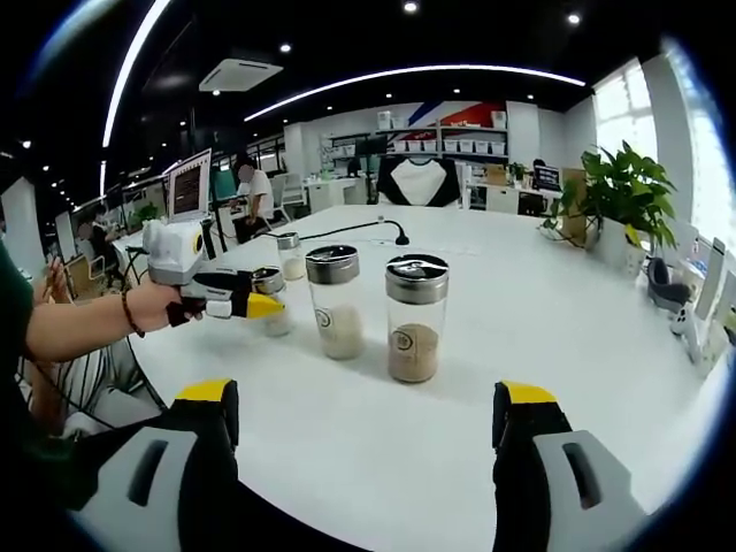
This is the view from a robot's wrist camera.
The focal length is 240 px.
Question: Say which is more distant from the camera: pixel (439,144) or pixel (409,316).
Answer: Pixel (439,144).

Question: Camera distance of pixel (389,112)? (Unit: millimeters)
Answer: About 4464 mm.

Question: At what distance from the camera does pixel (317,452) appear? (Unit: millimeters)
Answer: About 163 mm.

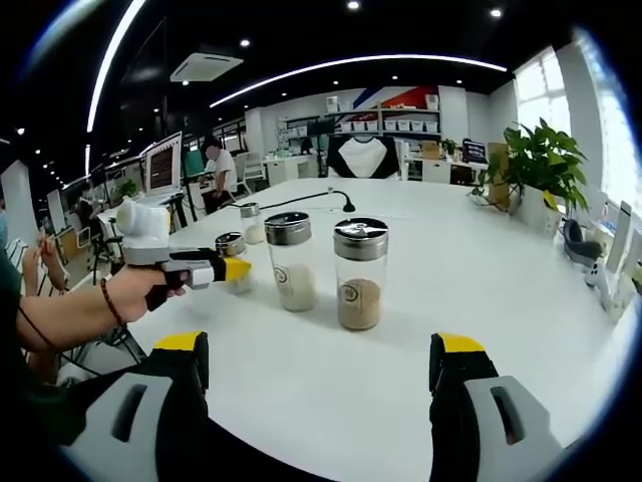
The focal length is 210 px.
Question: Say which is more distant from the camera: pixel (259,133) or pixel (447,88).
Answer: Pixel (259,133).

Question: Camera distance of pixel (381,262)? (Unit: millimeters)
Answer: About 195 mm.

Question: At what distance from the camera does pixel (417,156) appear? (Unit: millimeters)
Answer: About 2728 mm.

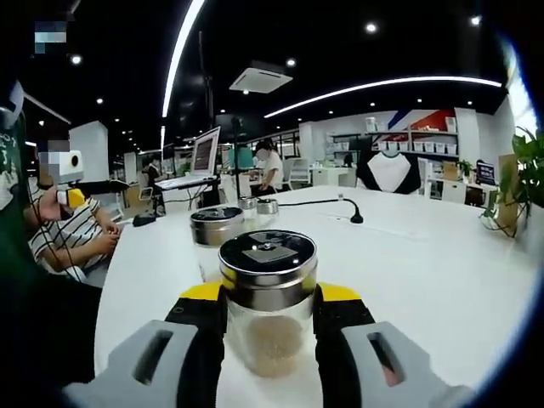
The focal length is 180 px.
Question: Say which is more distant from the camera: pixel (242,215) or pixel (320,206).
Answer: Pixel (320,206).

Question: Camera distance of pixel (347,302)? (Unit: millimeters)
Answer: About 74 mm.

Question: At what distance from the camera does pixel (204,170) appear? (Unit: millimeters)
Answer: About 850 mm.

